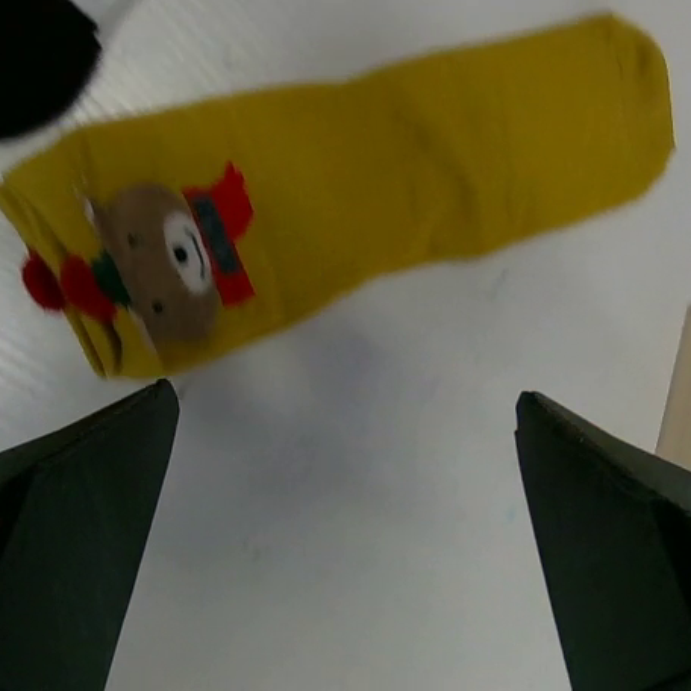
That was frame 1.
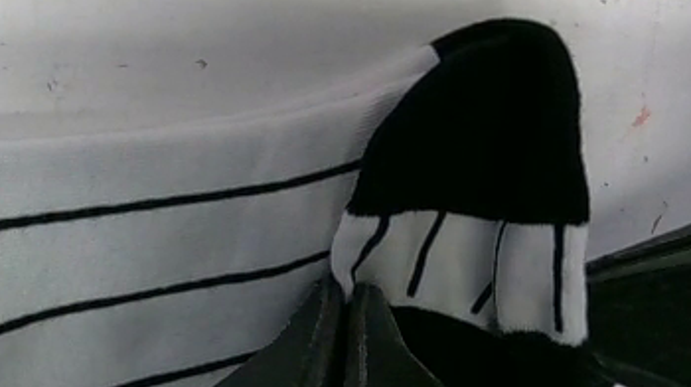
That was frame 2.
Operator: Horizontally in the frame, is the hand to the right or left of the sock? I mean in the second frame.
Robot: left
